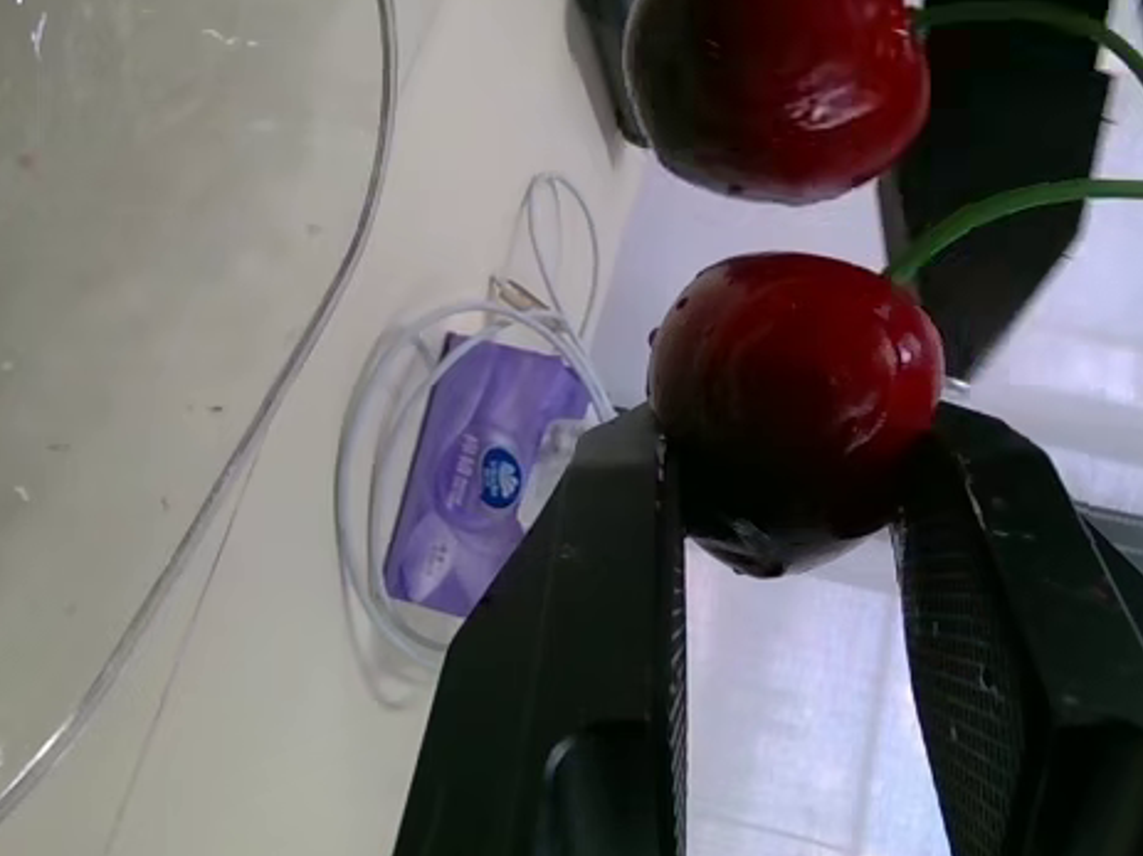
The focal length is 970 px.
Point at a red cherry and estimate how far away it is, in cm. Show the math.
Pixel: (773, 55)
Edges: (632, 95), (906, 12)
Size in pixels = sqrt((906 - 632)**2 + (95 - 12)**2) = 286 px
Real size ~ 2.7 cm
Distance from the camera = focal length * real size / size in pixels = 970 * 2.7 / 286 = 9.2 cm
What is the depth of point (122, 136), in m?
0.210
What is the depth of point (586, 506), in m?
0.076
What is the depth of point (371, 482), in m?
0.369
